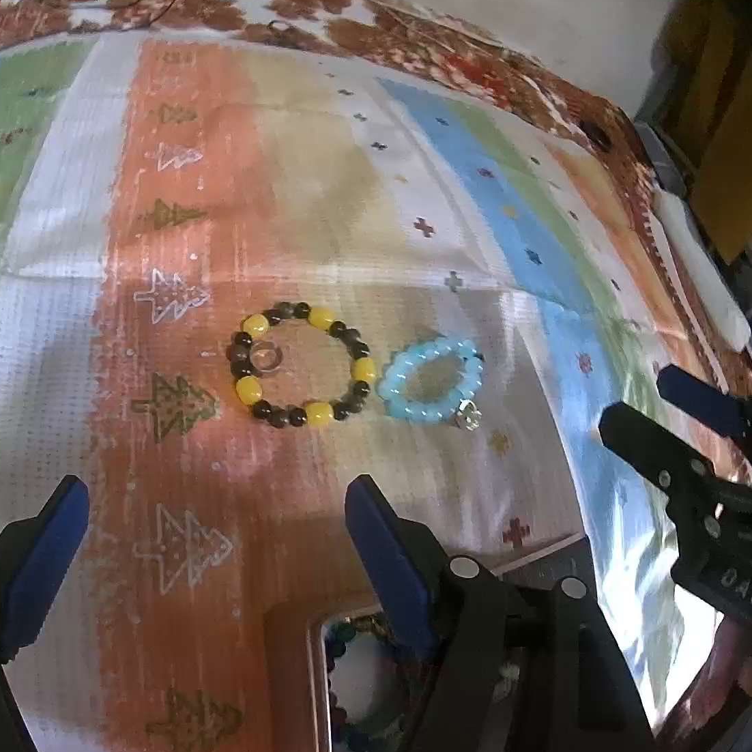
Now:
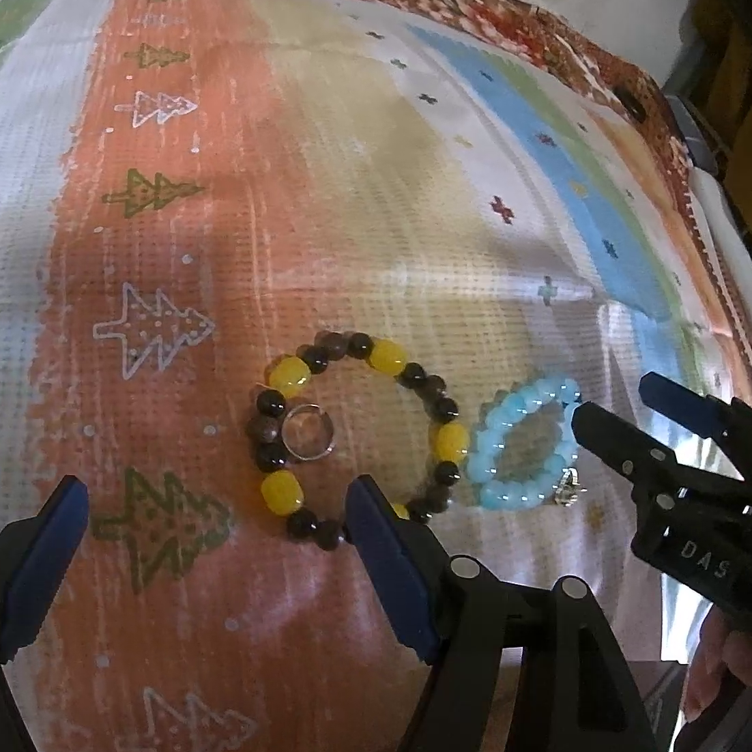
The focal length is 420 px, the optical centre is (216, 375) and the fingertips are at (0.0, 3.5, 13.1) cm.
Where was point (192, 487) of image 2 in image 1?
[193, 384]
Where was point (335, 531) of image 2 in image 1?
[282, 416]
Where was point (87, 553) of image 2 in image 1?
[126, 418]
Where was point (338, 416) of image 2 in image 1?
[286, 351]
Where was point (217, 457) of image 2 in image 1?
[209, 369]
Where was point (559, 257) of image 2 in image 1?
[471, 260]
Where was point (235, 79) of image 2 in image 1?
[230, 135]
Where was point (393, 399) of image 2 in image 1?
[324, 344]
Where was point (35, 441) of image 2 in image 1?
[95, 357]
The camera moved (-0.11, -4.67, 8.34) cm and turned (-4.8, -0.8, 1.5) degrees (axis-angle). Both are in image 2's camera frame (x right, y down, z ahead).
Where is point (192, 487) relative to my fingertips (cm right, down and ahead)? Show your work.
Match in image 1: (193, 384)
Lens distortion: small
Corrected for the turn = (193, 384) rotated by (4.8, 0.8, -1.5) degrees = (199, 349)
Shift in y = 349 - 487 = -138 px
Pixels from centre = 349 - 375 = -26 px
Depth = (focal length * move down - pixels from centre * move ahead) / shift = (420 * (-4.67) - (-26) * 8.34) / (-138) = (-1961.4 - (-216.84)) / (-138) = -1744.56 / (-138) = 12.6 cm
Right of the camera = (x - centre x) * depth / focal length = (192 - 216) * 12.6 / 420 = -0.7 cm
Down from the camera = (y - centre y) * depth / focal length = (487 - 375) * 12.6 / 420 = 3.4 cm
Offset = (right, down, depth) - fingertips = (-0.7, 3.4, 12.6) - (0.0, 3.5, 13.1) = (-0.7, -0.1, -0.5) cm
Between the fingers? yes
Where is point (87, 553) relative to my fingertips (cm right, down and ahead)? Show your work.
Match in image 1: (126, 418)
Lens distortion: too large to triangulate
Depth: about 11.1 cm
Right of the camera: about -3.8 cm
Down from the camera: about 5.2 cm
Offset = (right, down, depth) - fingertips = (-3.8, 5.2, 11.1) - (0.0, 3.5, 13.1) = (-3.8, 1.7, -2.0) cm
Between the fingers? maybe
